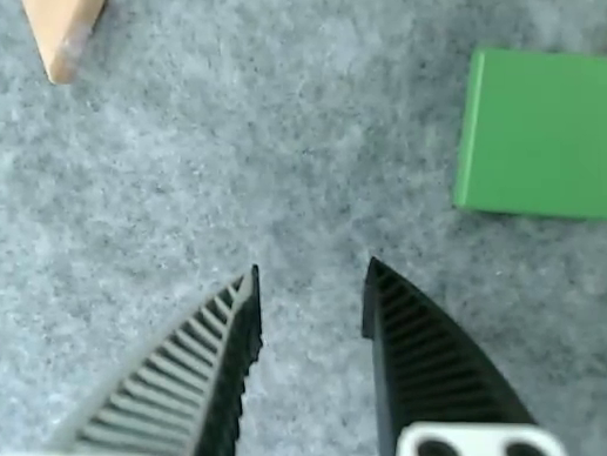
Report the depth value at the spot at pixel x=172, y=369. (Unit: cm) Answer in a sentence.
Relative to the camera, the spot at pixel x=172, y=369 sits at a depth of 9.3 centimeters.
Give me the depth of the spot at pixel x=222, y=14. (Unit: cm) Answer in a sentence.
From where the picture was taken, the spot at pixel x=222, y=14 is about 13.1 centimeters away.
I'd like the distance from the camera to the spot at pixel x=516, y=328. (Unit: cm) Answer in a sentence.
Relative to the camera, the spot at pixel x=516, y=328 sits at a depth of 13.3 centimeters.
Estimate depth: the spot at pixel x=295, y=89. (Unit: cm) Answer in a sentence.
The depth of the spot at pixel x=295, y=89 is 13.2 centimeters.
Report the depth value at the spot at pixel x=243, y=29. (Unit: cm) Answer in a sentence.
From where the picture was taken, the spot at pixel x=243, y=29 is about 13.1 centimeters away.
